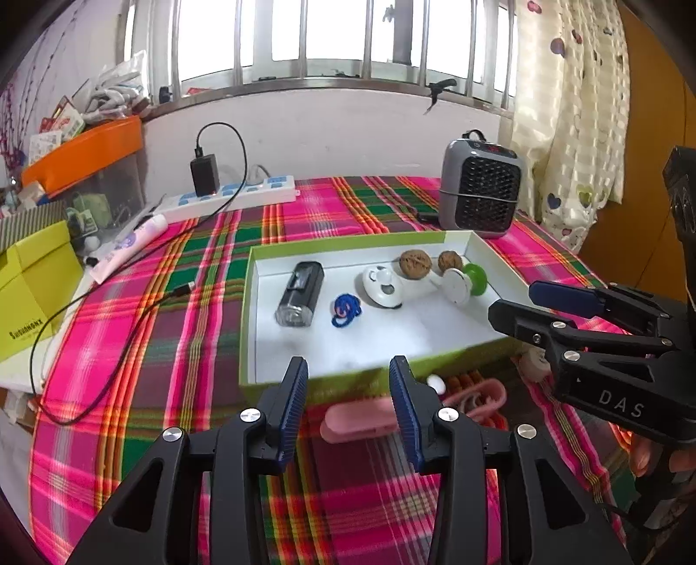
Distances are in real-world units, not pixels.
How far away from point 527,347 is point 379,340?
0.12m

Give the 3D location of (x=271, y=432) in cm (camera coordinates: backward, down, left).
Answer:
(-7.0, 4.1, 2.3)

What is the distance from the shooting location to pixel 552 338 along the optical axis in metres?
0.09

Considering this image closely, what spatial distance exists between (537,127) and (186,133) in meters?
0.86

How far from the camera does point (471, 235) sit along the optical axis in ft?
0.90

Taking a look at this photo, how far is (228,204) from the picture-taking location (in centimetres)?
37.6

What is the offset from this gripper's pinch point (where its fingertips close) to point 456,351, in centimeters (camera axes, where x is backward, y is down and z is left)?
(-2.2, -0.1, -6.6)

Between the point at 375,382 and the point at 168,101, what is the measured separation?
0.64m

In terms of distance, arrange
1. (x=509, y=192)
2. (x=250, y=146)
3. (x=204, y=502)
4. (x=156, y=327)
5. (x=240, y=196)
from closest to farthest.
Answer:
(x=204, y=502) → (x=156, y=327) → (x=509, y=192) → (x=240, y=196) → (x=250, y=146)

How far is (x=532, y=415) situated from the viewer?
0.486 feet

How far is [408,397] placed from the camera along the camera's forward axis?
8.6cm

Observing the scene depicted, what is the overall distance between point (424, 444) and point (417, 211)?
380mm

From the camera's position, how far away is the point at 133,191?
391mm

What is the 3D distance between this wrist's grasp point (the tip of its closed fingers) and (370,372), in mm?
21

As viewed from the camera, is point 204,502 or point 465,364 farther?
point 465,364

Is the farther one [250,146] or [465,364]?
[250,146]

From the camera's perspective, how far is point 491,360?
0.576 ft

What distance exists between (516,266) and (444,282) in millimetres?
136

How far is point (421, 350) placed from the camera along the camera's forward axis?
19.6 cm

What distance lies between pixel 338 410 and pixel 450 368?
80 millimetres

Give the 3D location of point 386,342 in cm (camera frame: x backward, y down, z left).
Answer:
(-20.1, 3.6, -2.9)

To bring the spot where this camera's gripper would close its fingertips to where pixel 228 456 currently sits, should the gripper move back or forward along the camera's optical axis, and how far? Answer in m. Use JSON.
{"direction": "back", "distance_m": 0.074}

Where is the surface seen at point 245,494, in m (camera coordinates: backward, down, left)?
(-0.045, 0.045, 0.023)

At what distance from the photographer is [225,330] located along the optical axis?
0.20 m

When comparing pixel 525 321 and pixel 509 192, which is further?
pixel 509 192

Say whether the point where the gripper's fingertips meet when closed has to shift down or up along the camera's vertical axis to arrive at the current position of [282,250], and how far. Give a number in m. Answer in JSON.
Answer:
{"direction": "up", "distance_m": 0.077}

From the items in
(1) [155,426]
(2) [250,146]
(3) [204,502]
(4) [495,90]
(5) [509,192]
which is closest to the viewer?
(3) [204,502]
